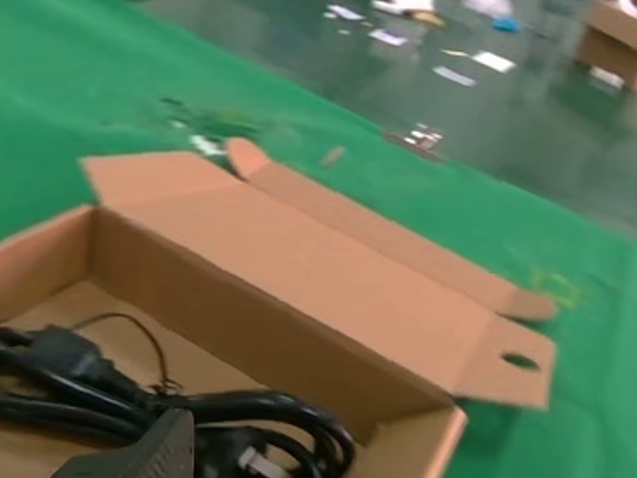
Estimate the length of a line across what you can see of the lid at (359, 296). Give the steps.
Real size ~ 31.7 cm
Edges: (94, 160), (548, 394)
Size in pixels = sqrt((548 - 94)**2 + (394 - 160)**2) = 511 px
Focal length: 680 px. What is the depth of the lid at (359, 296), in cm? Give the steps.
Depth = focal length * real size / size in pixels = 680 * 31.7 / 511 = 42.2 cm
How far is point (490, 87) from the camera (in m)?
3.441
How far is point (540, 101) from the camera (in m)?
3.514
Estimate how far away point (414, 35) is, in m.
3.820
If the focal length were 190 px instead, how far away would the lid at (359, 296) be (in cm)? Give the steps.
Depth = focal length * real size / size in pixels = 190 * 31.7 / 511 = 11.8 cm
